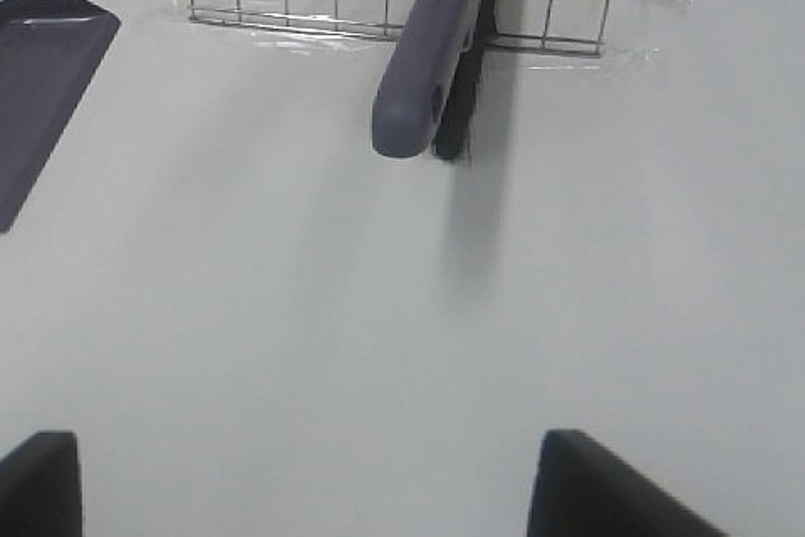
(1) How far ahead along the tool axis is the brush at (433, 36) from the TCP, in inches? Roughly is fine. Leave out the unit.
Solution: 11
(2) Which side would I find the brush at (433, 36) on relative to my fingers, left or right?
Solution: right
